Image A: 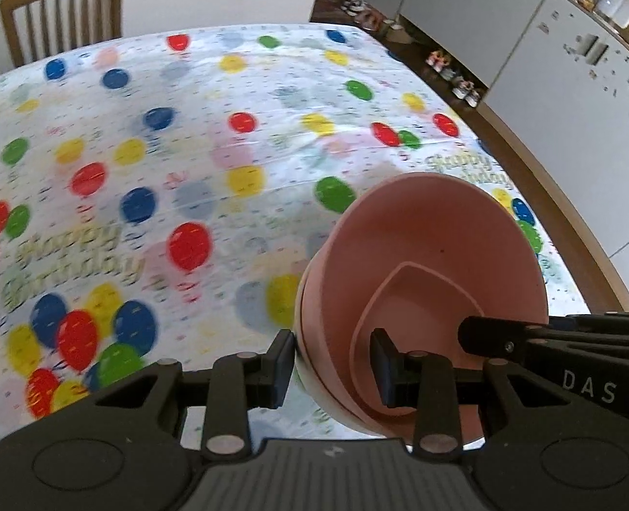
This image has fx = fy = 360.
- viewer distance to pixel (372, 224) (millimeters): 144
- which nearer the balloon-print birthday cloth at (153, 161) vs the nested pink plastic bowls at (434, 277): nested pink plastic bowls
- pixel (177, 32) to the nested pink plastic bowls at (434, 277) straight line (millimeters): 610
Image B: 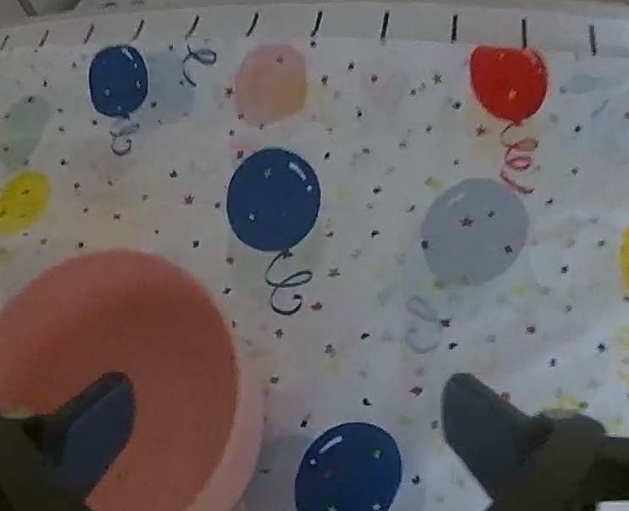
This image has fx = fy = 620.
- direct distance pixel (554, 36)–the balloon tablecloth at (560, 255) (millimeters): 132
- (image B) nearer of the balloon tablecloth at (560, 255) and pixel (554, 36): balloon tablecloth at (560, 255)
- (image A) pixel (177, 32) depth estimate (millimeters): 513
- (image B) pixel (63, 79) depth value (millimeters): 350
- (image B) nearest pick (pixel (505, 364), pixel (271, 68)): pixel (505, 364)
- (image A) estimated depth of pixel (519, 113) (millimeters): 1775
